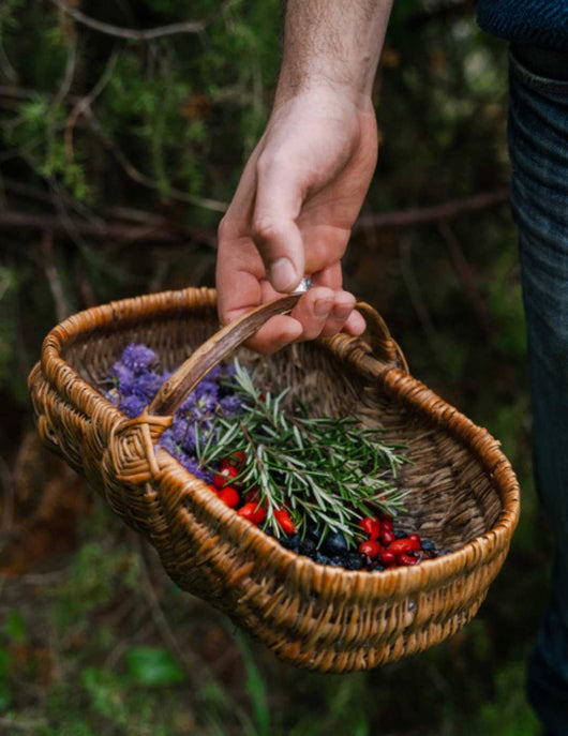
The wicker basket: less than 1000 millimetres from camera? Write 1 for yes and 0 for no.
1

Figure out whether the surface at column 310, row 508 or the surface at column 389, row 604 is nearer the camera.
the surface at column 389, row 604

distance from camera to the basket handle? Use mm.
around 655 millimetres

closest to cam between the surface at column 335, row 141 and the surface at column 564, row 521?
the surface at column 335, row 141

